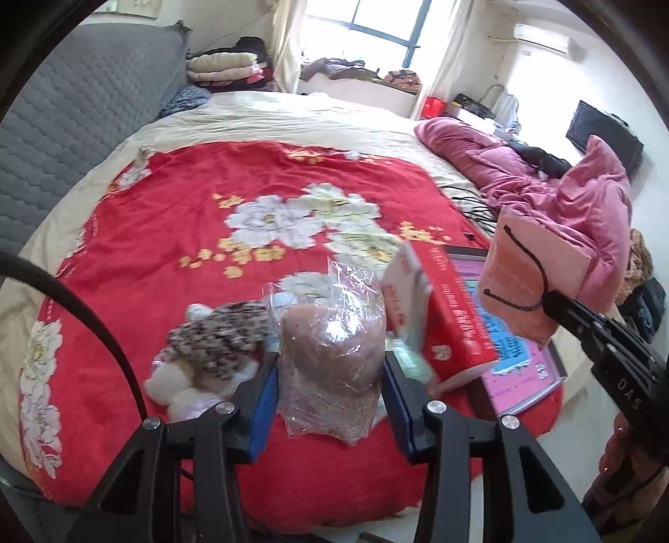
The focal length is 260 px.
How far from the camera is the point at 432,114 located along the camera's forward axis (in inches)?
91.15

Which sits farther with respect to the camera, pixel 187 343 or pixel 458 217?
pixel 458 217

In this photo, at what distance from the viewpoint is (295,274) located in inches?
13.56

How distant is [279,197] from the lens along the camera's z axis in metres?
0.46

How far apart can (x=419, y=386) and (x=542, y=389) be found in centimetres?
40.2

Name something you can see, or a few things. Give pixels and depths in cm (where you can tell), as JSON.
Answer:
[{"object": "clear plastic bag", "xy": [333, 355]}, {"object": "red floral blanket", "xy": [167, 251], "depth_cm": 32.0}, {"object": "red box", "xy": [443, 322], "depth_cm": 24.5}, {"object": "leopard-print plush", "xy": [220, 338], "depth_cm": 20.8}]

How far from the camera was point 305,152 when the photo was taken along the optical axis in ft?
2.00

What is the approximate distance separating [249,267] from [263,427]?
0.940ft

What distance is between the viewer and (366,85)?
2169mm

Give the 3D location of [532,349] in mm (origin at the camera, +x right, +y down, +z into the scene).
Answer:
(364, 104, 351)

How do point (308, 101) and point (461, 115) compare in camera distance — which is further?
point (461, 115)

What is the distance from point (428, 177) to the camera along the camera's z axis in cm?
69.5

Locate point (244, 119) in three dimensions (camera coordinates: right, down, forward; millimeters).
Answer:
(-341, -677, 796)

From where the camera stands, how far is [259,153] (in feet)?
1.78

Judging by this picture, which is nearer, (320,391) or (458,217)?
(320,391)

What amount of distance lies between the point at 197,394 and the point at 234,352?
5.4 cm

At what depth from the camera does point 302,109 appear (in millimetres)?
1047

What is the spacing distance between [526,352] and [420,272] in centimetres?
27.5
